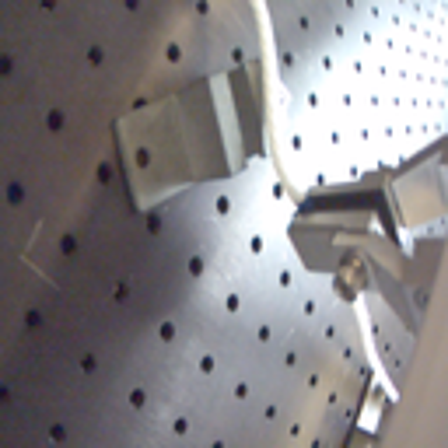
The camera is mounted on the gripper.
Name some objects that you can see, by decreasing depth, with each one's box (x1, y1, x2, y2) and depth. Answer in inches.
- metal bracket: [116, 63, 262, 214]; 5.4 in
- white cable: [248, 0, 304, 203]; 5.3 in

